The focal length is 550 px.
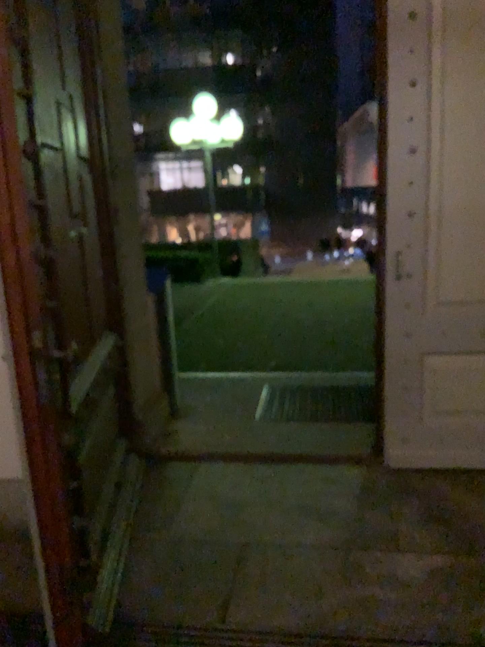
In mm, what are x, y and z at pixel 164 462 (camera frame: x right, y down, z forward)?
(-446, 843, 3166)

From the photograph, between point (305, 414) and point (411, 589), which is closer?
point (411, 589)

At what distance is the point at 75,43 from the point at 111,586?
90.8 inches

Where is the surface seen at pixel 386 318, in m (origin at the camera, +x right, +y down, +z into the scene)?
(0.77, 0.01, 2.89)

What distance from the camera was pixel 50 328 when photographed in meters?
1.73

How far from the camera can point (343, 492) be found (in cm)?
276

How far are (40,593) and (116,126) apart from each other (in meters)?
2.38

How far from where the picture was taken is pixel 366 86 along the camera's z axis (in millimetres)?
2740

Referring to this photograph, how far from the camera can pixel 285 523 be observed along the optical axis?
2.55 m

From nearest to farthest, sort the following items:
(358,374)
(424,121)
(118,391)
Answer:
(424,121), (118,391), (358,374)

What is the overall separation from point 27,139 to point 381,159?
5.72 feet

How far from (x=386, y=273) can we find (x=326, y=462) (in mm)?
1108

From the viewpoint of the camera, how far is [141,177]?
3.52m

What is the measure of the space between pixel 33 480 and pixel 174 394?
2.64 meters

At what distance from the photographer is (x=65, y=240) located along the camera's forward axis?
1.94 meters

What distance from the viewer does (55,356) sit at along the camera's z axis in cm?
172

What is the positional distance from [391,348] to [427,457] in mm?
634

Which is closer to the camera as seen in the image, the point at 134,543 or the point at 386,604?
the point at 386,604

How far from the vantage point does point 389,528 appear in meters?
2.46

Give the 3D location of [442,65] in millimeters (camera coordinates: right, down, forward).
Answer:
(943, -1178, 2578)

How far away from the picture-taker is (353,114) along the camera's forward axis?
281 centimetres

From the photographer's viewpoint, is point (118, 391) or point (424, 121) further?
point (118, 391)

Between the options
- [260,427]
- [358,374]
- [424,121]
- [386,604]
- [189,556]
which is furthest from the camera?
[358,374]
